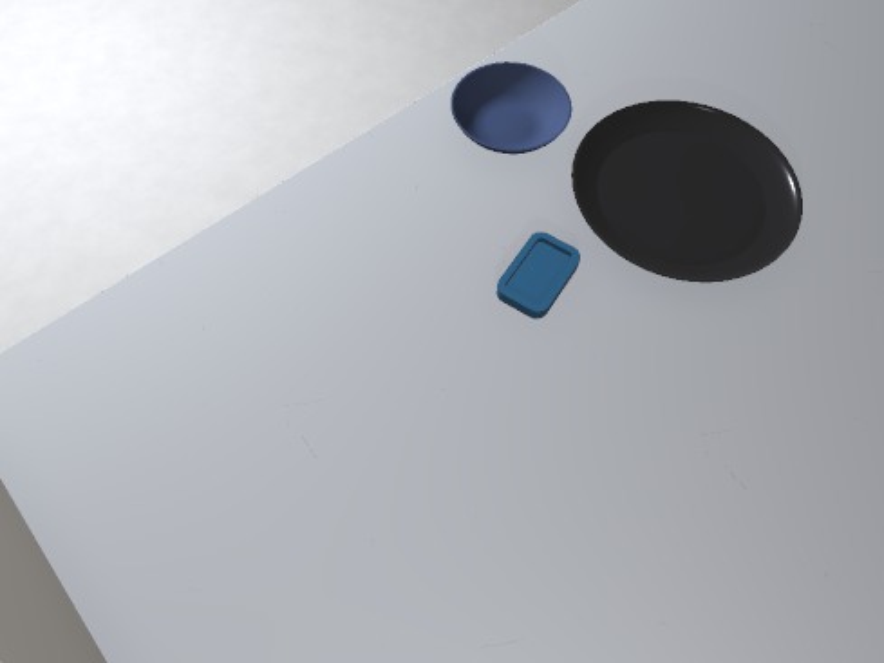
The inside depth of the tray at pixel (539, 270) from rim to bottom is 0.008 meters.
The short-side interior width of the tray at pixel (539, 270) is 0.046 meters.
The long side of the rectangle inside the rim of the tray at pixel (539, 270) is 0.081 meters.
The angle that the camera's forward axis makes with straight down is 27 deg.
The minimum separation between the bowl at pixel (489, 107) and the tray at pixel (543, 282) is 0.107 meters.
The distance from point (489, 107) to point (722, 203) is 0.320 meters.
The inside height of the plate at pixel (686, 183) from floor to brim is 0.021 meters.
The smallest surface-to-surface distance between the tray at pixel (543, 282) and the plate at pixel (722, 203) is 0.028 meters.
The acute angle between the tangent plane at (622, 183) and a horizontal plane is 0 deg.
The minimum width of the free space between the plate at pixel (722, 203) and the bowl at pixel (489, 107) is 0.025 meters.
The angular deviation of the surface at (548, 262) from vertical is 90 deg.
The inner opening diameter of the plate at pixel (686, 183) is 0.271 meters.
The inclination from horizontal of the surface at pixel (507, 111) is 1 deg.
